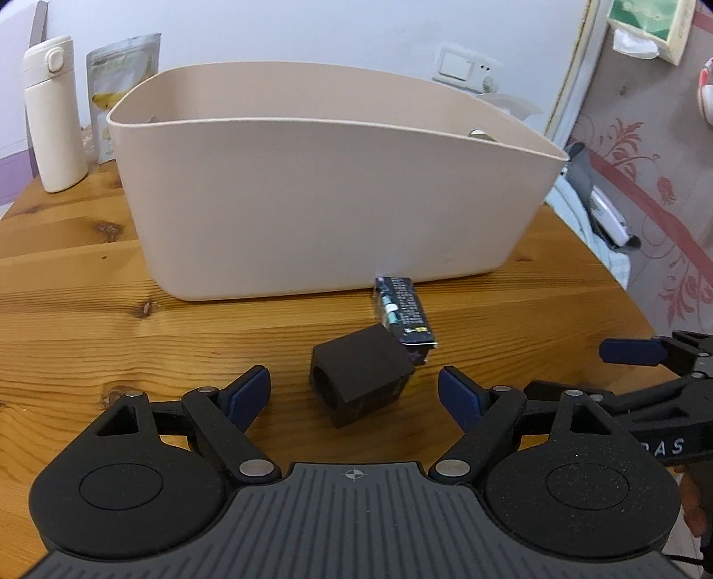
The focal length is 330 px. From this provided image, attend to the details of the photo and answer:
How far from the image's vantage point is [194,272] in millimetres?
167

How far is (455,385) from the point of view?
4.83 inches

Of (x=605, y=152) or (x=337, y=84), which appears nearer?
(x=337, y=84)

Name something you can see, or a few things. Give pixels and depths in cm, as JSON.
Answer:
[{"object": "beige bin", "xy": [312, 186], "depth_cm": 14.2}, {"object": "black block", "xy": [361, 379], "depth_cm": 13.8}]

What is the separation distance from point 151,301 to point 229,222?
0.308ft

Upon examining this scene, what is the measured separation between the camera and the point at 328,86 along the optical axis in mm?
281

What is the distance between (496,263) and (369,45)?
51.7 cm

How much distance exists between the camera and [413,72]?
562mm

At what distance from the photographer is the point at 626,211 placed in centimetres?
57.0

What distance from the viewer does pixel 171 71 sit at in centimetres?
20.4

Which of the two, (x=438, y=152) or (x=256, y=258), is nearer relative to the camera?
(x=438, y=152)

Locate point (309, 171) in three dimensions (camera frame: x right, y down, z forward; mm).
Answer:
(-19, -51, 135)

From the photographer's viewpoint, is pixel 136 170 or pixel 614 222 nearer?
pixel 136 170

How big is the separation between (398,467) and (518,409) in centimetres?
4.5

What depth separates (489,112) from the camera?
0.885 feet

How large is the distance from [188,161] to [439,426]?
17.7cm

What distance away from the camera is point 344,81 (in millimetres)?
282

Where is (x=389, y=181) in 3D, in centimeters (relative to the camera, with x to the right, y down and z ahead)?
(1.6, -5.2, 15.0)
